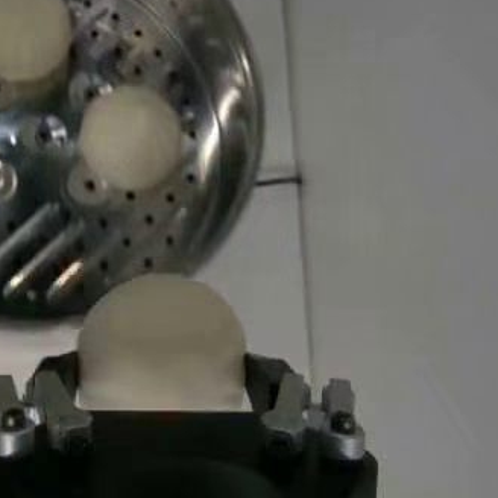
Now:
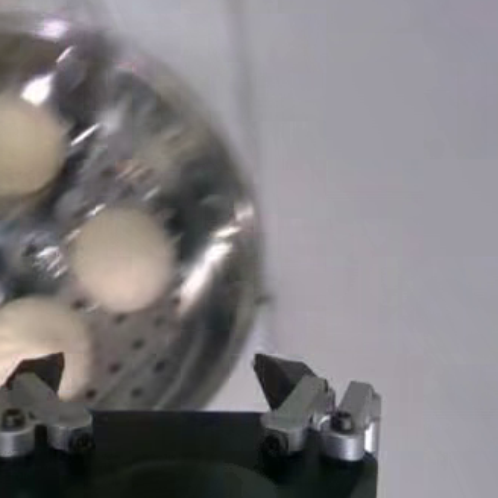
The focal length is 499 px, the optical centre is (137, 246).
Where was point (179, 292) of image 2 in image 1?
[190, 168]
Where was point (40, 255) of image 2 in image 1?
[51, 138]
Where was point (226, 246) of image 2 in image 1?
[232, 118]
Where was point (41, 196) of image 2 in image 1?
[52, 80]
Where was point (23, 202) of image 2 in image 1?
[34, 87]
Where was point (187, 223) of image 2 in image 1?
[197, 98]
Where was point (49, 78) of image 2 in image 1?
out of view
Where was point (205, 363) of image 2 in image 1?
[207, 232]
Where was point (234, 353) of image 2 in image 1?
[232, 220]
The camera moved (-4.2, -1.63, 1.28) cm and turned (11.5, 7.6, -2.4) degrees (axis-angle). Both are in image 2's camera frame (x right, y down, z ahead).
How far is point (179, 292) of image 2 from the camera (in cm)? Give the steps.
In image 1: (190, 168)
Lens distortion: small
With the camera's turn undone = (190, 168) rotated by (-11.5, -7.6, 2.4) degrees = (124, 270)
Disparity in x = 124 − 179 = -55 px
Pixels from centre = 124 − 137 = -13 px
Depth = (focal length × move right − pixels from centre × move ahead) ÷ disparity = (499 × (-4.2) − (-13) × 1.28) ÷ (-55) = (-2095.8 − (-16.64)) ÷ (-55) = -2079.16 ÷ (-55) = 37.8 cm
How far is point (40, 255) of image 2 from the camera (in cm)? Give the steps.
In image 1: (51, 138)
Lens distortion: small
With the camera's turn undone = (51, 138) rotated by (-11.5, -7.6, 2.4) degrees = (-14, 233)
Disparity in x = -14 − 40 = -54 px
Pixels from centre = -14 − 137 = -151 px
Depth = (focal length × move right − pixels from centre × move ahead) ÷ disparity = (499 × (-4.2) − (-151) × 1.28) ÷ (-54) = (-2095.8 − (-193.28)) ÷ (-54) = -1902.52 ÷ (-54) = 35.2 cm
